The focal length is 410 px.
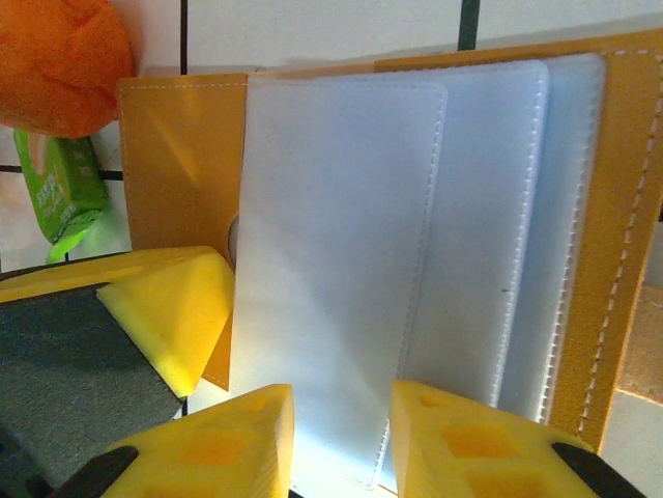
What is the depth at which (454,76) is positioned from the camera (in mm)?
79

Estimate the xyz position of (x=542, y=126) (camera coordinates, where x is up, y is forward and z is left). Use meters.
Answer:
(0.023, 0.073, -0.038)

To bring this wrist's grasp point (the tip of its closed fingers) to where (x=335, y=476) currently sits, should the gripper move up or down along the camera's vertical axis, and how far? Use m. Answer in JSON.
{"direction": "down", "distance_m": 0.026}

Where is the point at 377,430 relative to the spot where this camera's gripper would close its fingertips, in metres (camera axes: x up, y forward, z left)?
(-0.009, 0.007, -0.009)

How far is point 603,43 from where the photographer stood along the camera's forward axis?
2.75 inches

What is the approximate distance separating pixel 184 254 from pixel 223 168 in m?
0.028

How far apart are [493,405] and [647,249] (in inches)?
1.61

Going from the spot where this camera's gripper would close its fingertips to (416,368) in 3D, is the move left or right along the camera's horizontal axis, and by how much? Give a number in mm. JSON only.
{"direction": "right", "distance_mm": 17}

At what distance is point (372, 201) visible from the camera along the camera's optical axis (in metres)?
0.092

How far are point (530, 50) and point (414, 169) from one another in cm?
3.1

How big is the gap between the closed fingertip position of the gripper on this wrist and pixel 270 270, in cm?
4.0

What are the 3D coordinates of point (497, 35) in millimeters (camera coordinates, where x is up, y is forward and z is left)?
(45, 84, -35)

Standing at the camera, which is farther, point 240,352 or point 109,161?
point 109,161

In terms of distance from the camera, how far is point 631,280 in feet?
0.232

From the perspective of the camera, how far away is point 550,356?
0.261ft

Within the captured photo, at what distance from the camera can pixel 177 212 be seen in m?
0.140

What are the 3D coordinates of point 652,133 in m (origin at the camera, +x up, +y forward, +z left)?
(0.020, 0.066, -0.053)

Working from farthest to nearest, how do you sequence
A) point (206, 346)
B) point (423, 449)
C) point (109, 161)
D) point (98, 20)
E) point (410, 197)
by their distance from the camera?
point (109, 161), point (98, 20), point (206, 346), point (410, 197), point (423, 449)

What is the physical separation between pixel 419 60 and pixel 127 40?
12.6 cm

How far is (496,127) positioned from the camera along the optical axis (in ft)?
0.250

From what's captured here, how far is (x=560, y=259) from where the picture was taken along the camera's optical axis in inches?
3.01

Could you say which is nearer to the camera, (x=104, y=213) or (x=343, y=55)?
(x=343, y=55)

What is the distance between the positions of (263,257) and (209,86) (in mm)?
54

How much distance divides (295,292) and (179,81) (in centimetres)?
7.7

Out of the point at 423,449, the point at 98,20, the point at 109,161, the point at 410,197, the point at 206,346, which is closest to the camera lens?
the point at 423,449

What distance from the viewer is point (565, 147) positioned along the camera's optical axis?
0.073 m
